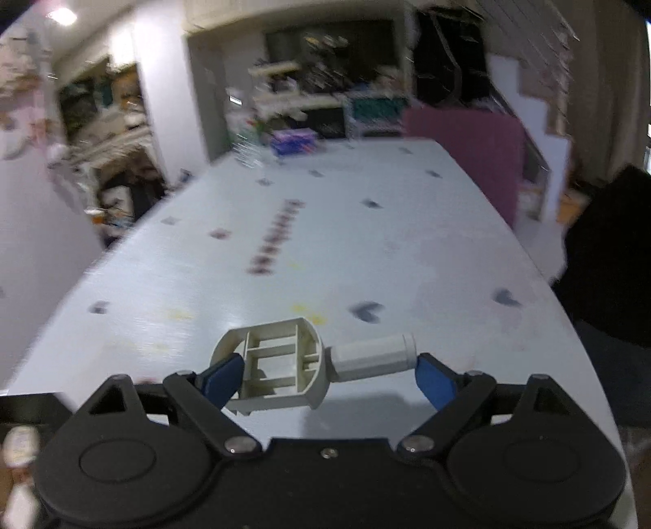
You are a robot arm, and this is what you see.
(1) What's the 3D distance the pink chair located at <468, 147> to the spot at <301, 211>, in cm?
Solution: Around 137.4 cm, point to point.
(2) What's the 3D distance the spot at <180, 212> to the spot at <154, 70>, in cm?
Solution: Around 183.1 cm, point to point.
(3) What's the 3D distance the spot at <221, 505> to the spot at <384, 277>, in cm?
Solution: Around 30.1 cm, point to point.
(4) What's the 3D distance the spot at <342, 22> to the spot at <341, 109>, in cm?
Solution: Around 75.0 cm, point to point.
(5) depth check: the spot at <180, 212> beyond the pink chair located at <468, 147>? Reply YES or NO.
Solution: NO
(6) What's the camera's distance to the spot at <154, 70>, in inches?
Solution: I'd estimate 56.5 in.
